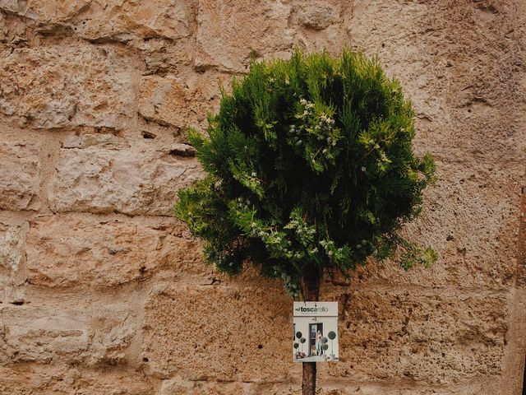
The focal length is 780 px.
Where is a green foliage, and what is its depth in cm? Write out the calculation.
Position in the image: (308, 169)
Endpoints: (192, 233), (412, 114)
Size in the image = √((412 - 192)² + (233 - 114)²) = 250 px
Physical size ≈ 41.0 cm
Distance from the camera = focal length · physical size / size in the image = 780 · 41.0 / 250 = 127.9 cm
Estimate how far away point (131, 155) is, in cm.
155.4
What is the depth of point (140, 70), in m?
1.58
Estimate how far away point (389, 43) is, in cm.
156.1
